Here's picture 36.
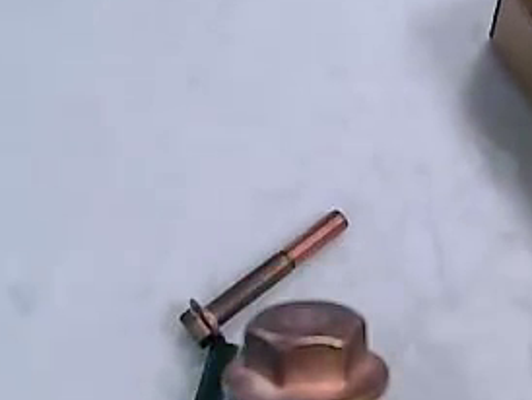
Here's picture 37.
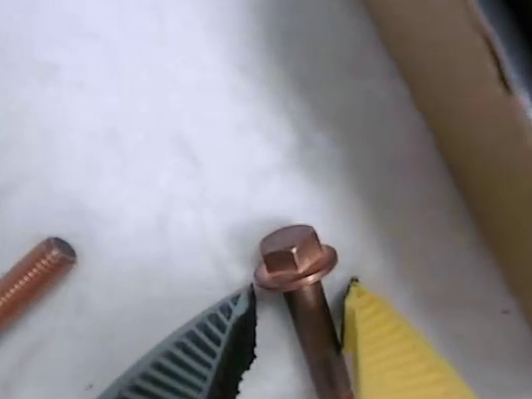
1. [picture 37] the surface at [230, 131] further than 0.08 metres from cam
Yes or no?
Yes
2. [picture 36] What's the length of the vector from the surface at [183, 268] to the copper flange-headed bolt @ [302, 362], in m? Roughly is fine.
0.23
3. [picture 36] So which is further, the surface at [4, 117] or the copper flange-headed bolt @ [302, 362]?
surface at [4, 117]
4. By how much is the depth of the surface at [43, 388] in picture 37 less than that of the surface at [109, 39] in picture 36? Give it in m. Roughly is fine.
0.25
